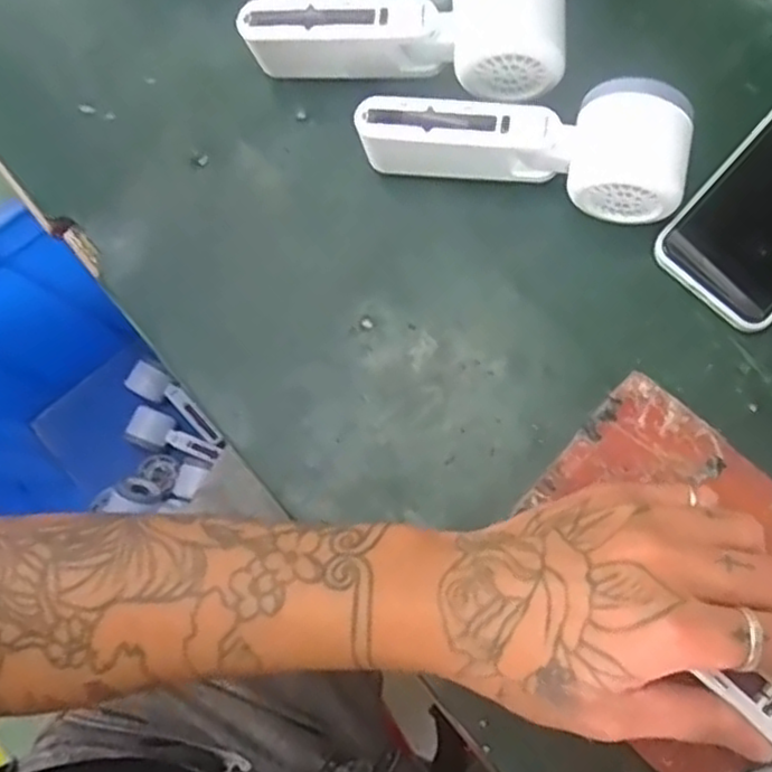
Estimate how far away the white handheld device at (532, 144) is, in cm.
39.3
